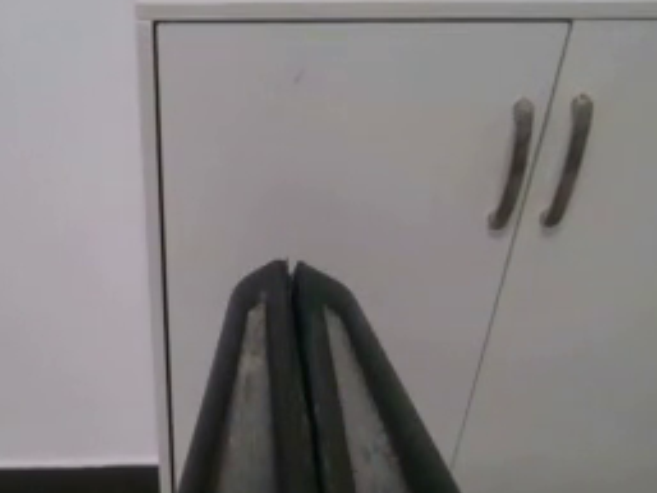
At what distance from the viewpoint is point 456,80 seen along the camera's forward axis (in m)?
0.50

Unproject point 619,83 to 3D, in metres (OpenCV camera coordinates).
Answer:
(0.165, -0.093, 0.522)

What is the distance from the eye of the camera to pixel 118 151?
30.38 inches

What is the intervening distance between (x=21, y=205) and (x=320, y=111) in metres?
0.41

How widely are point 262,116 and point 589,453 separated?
42.0 centimetres

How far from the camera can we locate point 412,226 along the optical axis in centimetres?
55.2

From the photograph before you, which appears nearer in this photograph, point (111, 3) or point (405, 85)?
point (405, 85)

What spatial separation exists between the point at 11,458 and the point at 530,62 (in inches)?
30.18

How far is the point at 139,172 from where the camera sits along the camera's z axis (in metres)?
0.79

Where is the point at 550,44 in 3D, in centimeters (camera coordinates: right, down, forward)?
(12.1, -11.1, 50.1)

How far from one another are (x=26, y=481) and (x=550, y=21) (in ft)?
2.64

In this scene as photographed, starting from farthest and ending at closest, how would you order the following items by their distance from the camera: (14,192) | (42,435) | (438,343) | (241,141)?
(42,435) → (14,192) → (438,343) → (241,141)

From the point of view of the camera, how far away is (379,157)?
519 mm

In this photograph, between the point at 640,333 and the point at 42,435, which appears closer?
the point at 640,333

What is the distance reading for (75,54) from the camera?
28.16 inches

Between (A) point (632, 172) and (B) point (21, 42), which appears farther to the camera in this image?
(B) point (21, 42)

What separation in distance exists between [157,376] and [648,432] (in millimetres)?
404

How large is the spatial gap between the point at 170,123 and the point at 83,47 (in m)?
0.28

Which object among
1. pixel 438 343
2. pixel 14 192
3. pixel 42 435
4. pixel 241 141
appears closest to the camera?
pixel 241 141

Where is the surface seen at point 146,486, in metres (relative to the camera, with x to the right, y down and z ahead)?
(-0.228, 0.300, 1.011)

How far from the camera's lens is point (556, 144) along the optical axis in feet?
1.77

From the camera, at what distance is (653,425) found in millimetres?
703

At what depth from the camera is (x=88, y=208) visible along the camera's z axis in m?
0.80
